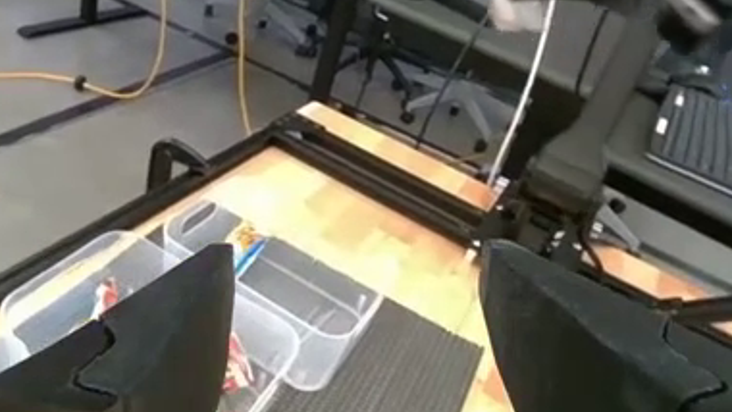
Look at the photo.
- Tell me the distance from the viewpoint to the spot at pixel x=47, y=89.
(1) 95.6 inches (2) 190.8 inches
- 1
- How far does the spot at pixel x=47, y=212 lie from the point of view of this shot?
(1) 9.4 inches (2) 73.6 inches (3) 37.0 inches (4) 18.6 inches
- 2
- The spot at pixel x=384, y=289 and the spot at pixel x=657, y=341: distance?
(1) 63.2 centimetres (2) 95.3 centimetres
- 1
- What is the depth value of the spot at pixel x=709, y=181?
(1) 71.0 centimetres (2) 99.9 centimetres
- 2
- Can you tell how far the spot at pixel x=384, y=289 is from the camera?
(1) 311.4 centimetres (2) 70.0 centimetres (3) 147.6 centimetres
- 2
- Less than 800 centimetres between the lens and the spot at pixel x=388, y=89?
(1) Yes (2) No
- 1
